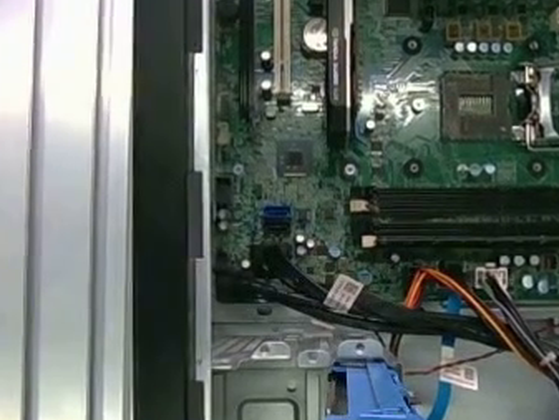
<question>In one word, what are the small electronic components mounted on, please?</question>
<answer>Motherboard</answer>
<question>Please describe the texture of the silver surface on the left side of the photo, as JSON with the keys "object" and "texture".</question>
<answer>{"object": "silver surface", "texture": "vertical ridges"}</answer>
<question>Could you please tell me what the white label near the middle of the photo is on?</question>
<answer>The white label is on the bundle of black cables.</answer>
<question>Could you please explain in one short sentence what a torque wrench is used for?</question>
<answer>A torque wrench is used to tighten a fastener to a specific torque.</answer>
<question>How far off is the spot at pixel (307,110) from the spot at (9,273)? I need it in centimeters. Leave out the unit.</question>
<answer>21.2</answer>
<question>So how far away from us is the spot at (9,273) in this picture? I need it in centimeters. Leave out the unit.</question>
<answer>42.5</answer>
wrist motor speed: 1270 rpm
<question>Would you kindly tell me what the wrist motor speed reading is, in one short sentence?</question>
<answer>The wrist motor speed reading is 1270 rpm.</answer>
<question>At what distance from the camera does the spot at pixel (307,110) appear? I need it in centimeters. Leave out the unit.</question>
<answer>40.4</answer>
